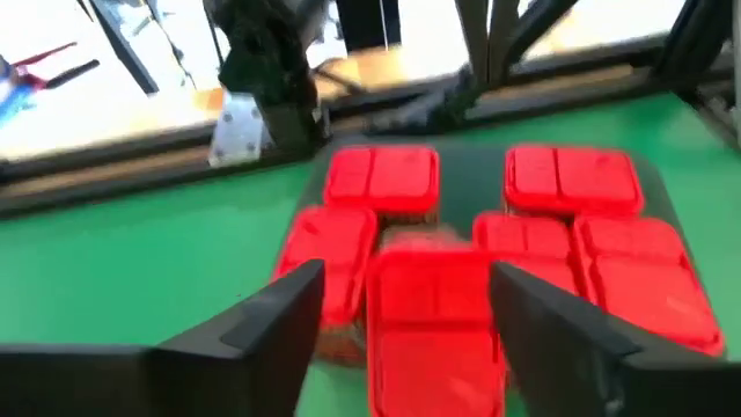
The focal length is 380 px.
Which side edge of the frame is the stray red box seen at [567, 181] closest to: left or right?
Right.
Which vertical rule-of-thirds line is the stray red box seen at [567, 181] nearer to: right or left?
Right.
